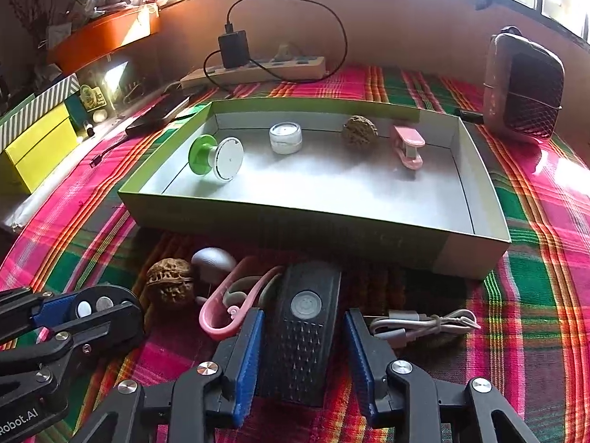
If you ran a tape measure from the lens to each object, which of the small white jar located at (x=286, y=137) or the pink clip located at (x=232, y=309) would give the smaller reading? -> the pink clip
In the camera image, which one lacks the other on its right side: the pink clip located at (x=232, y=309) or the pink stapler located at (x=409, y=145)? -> the pink stapler
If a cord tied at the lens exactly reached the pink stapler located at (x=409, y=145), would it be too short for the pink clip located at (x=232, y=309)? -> no
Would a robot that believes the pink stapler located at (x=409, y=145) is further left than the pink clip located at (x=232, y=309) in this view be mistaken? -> yes
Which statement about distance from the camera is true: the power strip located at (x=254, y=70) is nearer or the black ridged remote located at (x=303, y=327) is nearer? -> the black ridged remote is nearer
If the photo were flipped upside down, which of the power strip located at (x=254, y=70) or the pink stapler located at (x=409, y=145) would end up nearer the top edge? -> the pink stapler
